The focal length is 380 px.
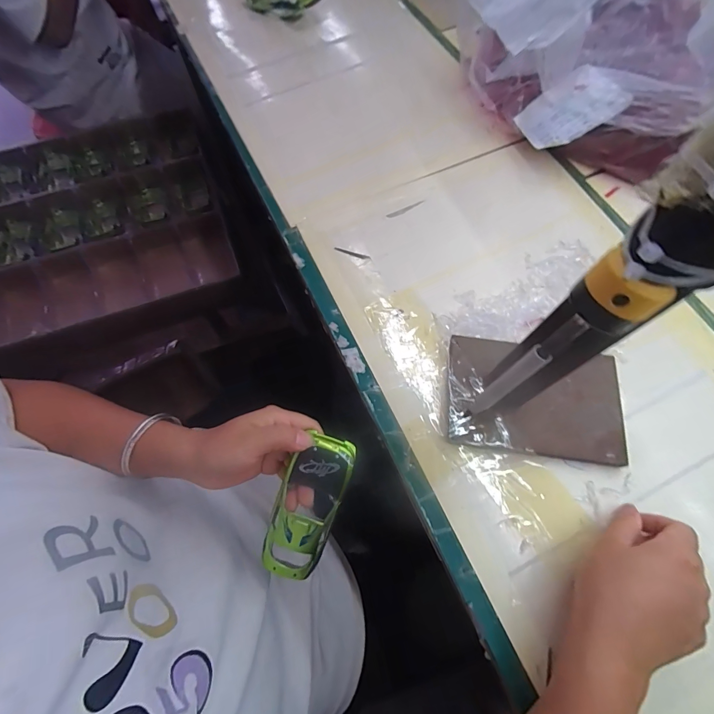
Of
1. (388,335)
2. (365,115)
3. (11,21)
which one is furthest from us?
(11,21)

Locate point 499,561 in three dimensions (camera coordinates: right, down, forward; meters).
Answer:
(0.110, 0.158, 0.292)

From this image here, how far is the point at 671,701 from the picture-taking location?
258 mm

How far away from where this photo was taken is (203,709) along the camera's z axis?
0.768 ft

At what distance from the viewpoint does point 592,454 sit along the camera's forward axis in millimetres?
314

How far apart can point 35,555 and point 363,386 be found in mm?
249

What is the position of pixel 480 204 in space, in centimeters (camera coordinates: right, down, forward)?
(14.1, -17.5, 43.2)

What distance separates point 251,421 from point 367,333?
0.139 metres

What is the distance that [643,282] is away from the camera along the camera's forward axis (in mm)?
134

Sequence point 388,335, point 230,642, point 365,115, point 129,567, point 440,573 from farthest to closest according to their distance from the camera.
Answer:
point 440,573, point 365,115, point 388,335, point 230,642, point 129,567

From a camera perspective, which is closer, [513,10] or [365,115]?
[513,10]

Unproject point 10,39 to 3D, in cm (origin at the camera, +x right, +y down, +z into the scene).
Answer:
(-69.2, -63.5, 75.5)

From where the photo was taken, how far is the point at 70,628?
205mm

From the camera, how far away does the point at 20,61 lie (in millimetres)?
799

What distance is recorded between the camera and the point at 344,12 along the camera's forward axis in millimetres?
548

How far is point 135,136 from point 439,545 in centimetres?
95.2

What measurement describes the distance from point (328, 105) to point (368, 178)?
13.4 centimetres

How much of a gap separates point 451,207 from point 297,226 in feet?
0.581

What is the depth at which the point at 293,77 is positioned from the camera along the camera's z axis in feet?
1.696

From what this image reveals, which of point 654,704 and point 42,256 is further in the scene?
point 42,256

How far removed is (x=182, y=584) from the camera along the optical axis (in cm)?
29.2

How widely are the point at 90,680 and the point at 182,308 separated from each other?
1.798 ft

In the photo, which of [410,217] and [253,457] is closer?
[253,457]
